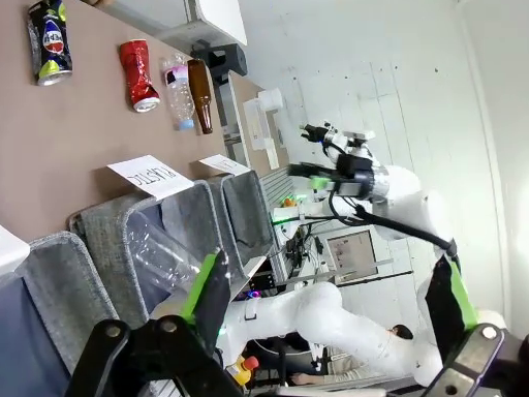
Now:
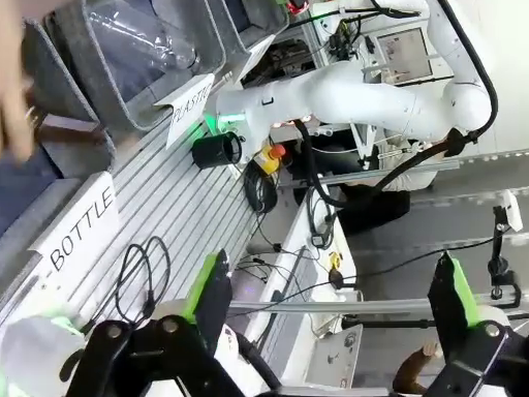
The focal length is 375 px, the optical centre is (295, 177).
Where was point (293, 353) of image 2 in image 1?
out of view
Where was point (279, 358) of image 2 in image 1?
out of view
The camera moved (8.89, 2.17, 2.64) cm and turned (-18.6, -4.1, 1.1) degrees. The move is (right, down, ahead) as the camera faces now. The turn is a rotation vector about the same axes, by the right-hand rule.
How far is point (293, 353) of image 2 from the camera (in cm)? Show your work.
In image 1: out of view, so can't triangulate
Depth by eye ≈ 118.5 cm
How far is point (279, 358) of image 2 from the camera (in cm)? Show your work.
In image 1: out of view, so can't triangulate
Depth by eye ≈ 108.7 cm
